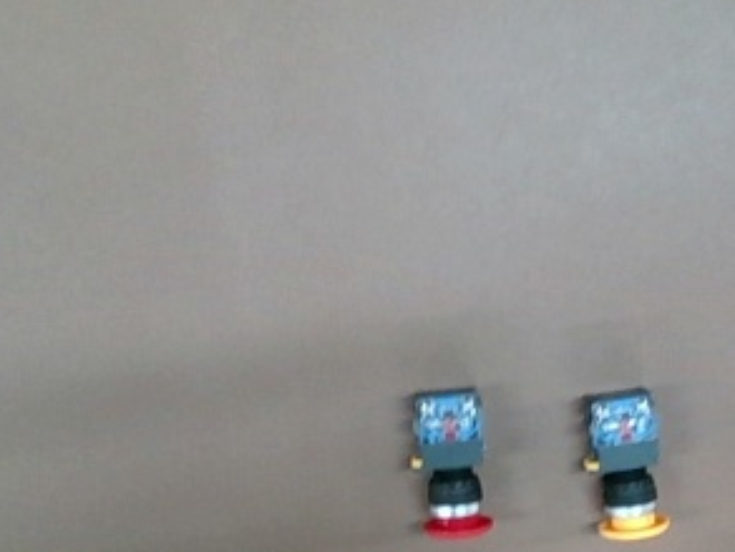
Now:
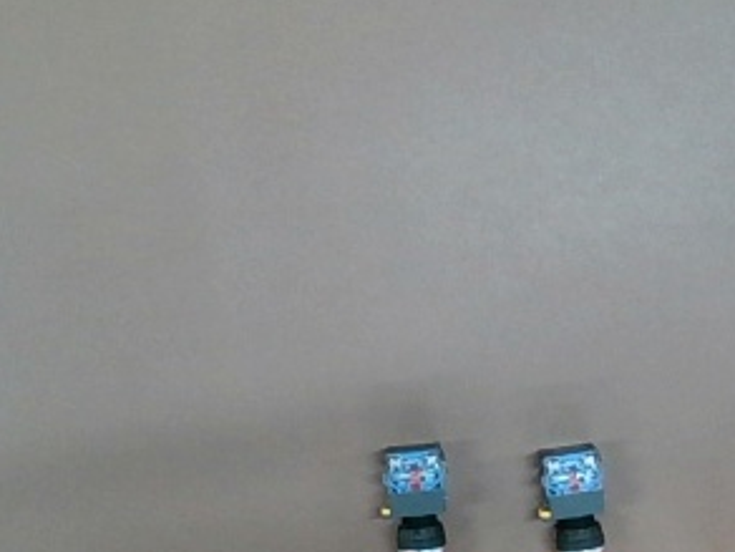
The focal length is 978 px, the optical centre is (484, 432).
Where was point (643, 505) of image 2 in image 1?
[698, 454]
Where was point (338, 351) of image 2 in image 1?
[362, 284]
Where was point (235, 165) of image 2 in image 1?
[245, 70]
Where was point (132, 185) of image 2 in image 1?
[127, 93]
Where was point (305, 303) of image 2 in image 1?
[325, 230]
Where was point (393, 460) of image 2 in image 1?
[425, 405]
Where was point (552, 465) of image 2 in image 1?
[602, 411]
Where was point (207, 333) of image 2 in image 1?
[215, 264]
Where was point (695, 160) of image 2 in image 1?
out of view
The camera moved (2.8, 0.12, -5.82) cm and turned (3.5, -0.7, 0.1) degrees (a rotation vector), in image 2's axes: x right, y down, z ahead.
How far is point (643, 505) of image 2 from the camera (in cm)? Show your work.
Same point in image 1: (698, 454)
Lens distortion: small
Corrected for the turn = (698, 454) rotated by (-3.5, 0.7, -0.1) degrees = (711, 514)
Parallax in x = 711 - 643 = 68 px
Pixels from centre = 711 - 484 = 227 px
Depth = (focal length * move right - pixels from centre * move ahead) / parallax = (978 * 2.8 - 227 * (-5.82)) / 68 = (2738.4 - (-1321.14)) / 68 = 4059.54 / 68 = 59.7 cm
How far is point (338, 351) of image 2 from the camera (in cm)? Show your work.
Same point in image 1: (362, 284)
Lens distortion: small
Corrected for the turn = (362, 284) rotated by (-3.5, 0.7, -0.1) degrees = (375, 345)
Parallax in x = 375 - 338 = 37 px
Pixels from centre = 375 - 484 = -109 px
Depth = (focal length * move right - pixels from centre * move ahead) / parallax = (978 * 2.8 - (-109) * (-5.82)) / 37 = (2738.4 - 634.38) / 37 = 2104.02 / 37 = 56.9 cm
